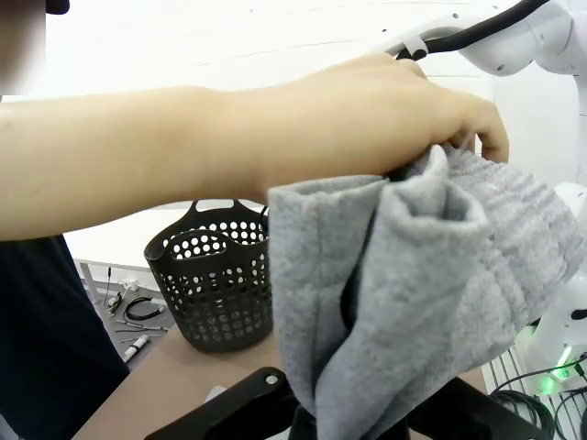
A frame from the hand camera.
Input: depth of the point at 122,376
Output: approx. 54.1 cm
Input: Say the depth of the point at 138,383.
Output: approx. 47.6 cm
Input: Is the point at 532,119 more than 88 cm from where the picture was taken?
Output: yes
Input: Can you tell how far the point at 63,43 is from the camera?
Output: approx. 180.6 cm
Input: What depth does the camera see the point at 158,215 at?
Output: approx. 141.5 cm
